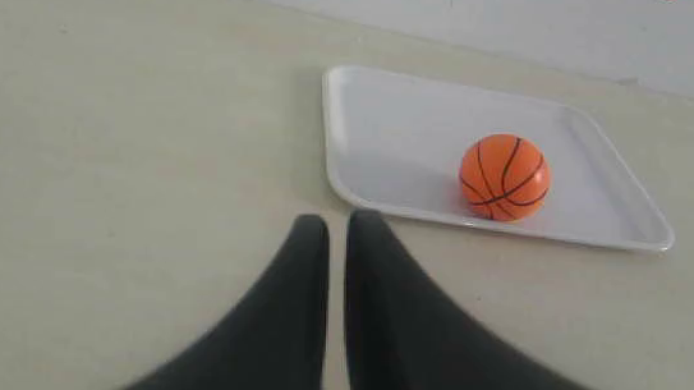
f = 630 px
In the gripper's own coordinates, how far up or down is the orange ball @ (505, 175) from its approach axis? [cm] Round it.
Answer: 11 centimetres down
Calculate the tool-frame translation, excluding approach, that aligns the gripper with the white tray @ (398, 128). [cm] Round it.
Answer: 5 centimetres to the right; 12 centimetres down
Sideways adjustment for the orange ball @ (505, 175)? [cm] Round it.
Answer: 11 centimetres to the right
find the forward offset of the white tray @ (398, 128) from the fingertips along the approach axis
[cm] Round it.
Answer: about 38 centimetres
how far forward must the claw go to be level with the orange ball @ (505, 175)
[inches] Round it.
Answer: about 11 inches
